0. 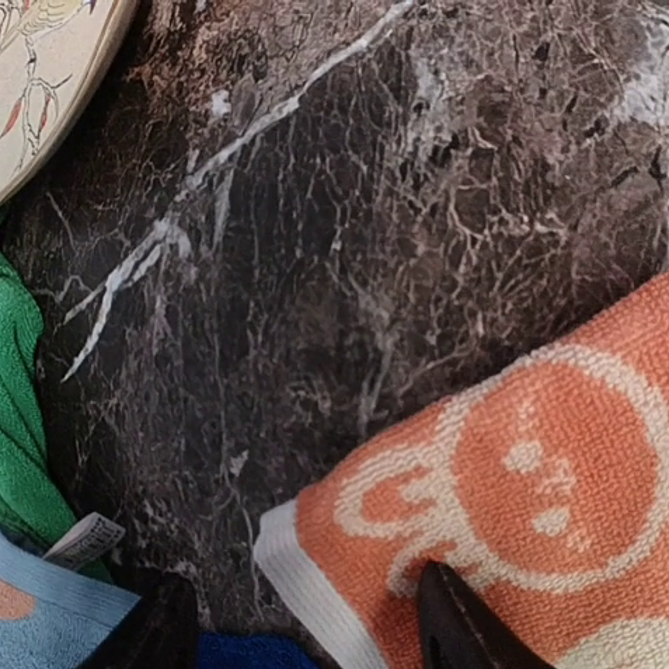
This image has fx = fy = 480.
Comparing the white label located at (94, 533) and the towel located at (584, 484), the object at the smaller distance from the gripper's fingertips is the towel.
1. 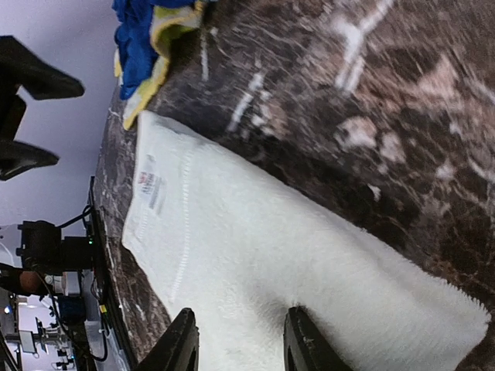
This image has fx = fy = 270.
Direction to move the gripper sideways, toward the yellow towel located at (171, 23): left.
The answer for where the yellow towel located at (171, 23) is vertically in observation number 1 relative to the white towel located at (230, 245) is up.
